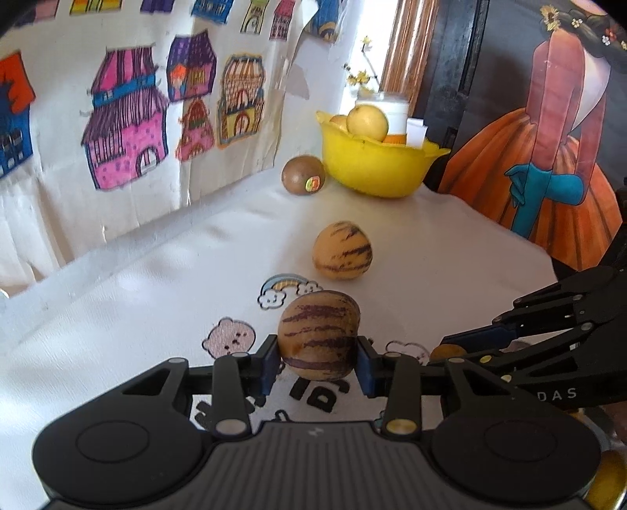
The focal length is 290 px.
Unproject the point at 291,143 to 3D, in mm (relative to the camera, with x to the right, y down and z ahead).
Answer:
(-37, -198, 416)

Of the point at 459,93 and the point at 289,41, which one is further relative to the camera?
the point at 459,93

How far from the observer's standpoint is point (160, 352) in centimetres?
17.2

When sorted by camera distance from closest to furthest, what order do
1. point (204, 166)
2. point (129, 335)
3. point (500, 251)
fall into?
point (129, 335) < point (204, 166) < point (500, 251)

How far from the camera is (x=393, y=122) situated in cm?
37.0

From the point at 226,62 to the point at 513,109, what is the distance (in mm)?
689

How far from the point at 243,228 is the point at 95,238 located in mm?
163

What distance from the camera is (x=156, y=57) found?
0.502ft

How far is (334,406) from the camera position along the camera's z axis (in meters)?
0.169

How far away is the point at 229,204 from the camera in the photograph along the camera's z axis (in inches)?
13.21

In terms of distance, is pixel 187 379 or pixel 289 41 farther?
pixel 289 41

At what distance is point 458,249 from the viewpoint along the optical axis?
0.360 meters

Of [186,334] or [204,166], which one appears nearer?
[186,334]

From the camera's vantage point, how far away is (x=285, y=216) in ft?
1.125

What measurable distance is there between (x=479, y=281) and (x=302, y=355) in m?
0.271

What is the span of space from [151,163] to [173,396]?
0.210 meters

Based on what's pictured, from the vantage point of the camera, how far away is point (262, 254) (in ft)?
0.912

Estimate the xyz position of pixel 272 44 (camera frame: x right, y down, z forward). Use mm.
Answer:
(-50, -265, 260)

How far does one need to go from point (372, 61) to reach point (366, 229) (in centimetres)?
35.6

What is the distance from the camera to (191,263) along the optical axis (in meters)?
0.247

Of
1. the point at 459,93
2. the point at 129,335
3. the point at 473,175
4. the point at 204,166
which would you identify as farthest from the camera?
the point at 473,175

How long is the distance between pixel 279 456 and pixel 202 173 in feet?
0.908

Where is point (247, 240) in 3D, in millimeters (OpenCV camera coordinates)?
(-71, -32, 291)
